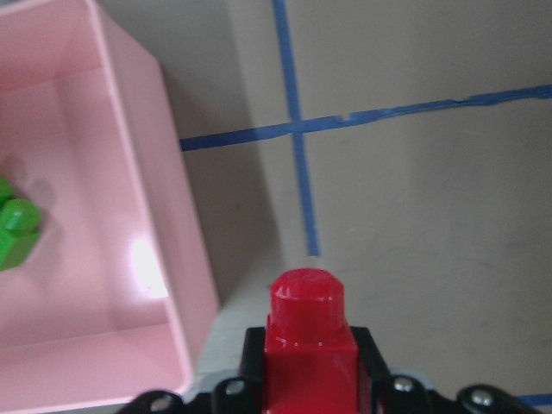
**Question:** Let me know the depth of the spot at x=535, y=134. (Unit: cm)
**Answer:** 29.3cm

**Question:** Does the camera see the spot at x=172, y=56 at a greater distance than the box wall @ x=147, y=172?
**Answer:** Yep

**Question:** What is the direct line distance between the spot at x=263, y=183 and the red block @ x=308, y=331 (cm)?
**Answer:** 20.0cm

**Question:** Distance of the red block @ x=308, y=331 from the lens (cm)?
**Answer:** 13.4cm

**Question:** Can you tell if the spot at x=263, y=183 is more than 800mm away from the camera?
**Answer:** Nope

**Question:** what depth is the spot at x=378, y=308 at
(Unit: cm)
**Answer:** 32.4cm

